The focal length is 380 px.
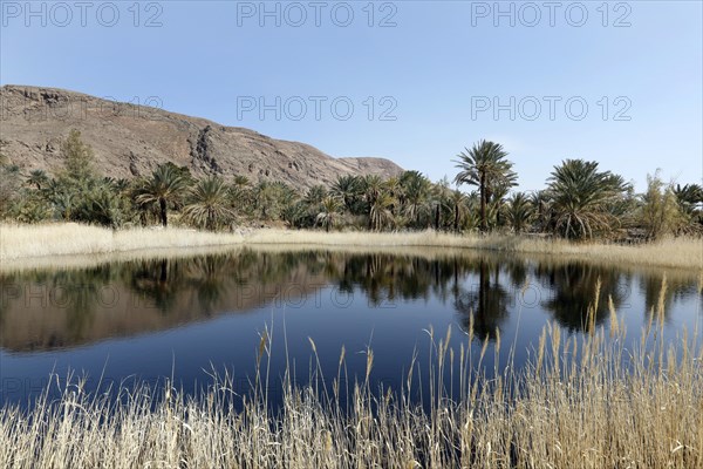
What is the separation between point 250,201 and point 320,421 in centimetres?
5516

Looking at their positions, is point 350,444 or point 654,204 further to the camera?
point 654,204

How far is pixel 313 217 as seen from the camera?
5012 cm

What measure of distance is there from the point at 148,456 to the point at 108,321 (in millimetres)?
6707

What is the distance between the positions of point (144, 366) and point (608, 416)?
22.4 ft

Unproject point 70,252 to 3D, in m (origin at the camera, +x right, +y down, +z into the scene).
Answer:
(-15.52, 1.00, 21.28)

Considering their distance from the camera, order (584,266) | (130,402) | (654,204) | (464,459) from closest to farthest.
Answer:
(464,459) → (130,402) → (584,266) → (654,204)

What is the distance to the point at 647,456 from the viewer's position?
3564mm

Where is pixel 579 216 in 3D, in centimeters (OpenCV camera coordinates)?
(1457, -116, 2461)

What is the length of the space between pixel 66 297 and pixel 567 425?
1282 centimetres

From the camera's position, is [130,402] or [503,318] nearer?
[130,402]

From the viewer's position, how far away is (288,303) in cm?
1195

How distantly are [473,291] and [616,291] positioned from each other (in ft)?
15.4

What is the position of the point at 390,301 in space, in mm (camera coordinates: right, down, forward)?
(1239, 2127, 12148)

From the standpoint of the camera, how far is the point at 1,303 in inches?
407

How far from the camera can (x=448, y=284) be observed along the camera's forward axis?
48.3 ft

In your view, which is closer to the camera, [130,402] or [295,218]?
[130,402]

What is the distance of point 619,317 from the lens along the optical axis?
32.9 feet

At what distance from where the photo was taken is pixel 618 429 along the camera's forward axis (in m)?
3.79

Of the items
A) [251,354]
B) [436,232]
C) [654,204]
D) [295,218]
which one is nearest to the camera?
[251,354]

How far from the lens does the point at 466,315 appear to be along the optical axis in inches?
397

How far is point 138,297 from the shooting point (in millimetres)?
11742

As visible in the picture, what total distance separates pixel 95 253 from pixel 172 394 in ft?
67.8
